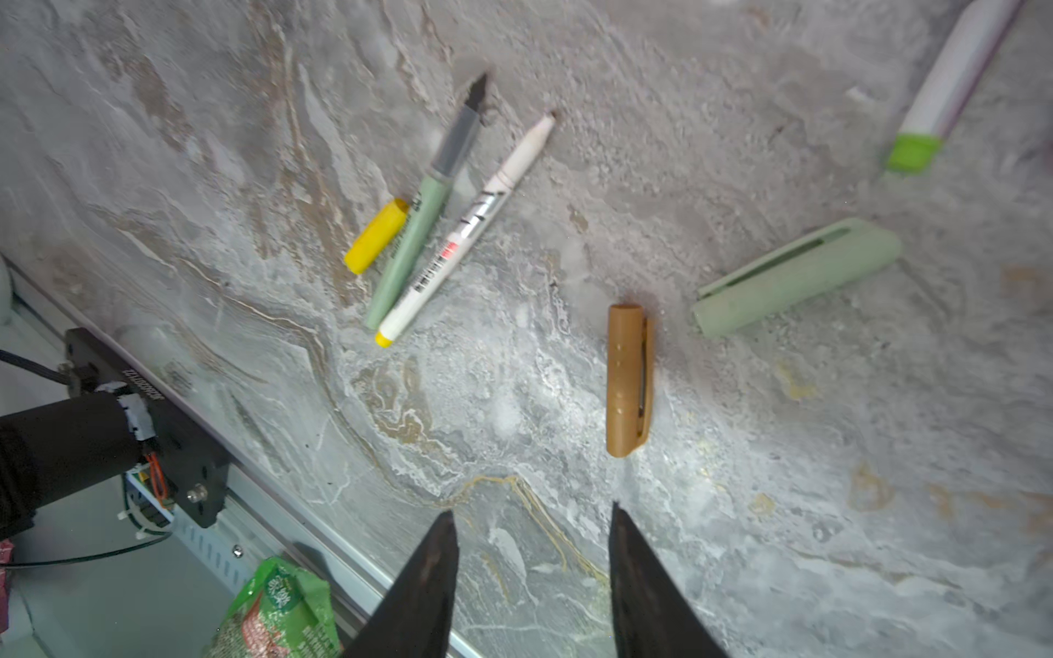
(1) If the image were rotated 180 degrees in its own plane, which side of the pale green cap located at 798,276 would the tan cap located at 627,381 be on, left or right?
Solution: right
(2) Suppose you stand behind the camera facing the same way. Which shoulder, left or right, is the pale green cap located at 798,276 farther from?
Solution: left
(3) Counting pixel columns from the left edge, does the pale green pen located at 415,239 sit in a higher-numbered column than the tan cap located at 627,381?
Solution: no
(4) If a scanner read this picture from top to bottom, which of the tan cap located at 627,381 or the pale green pen located at 415,239 would get scanned first?
Solution: the pale green pen
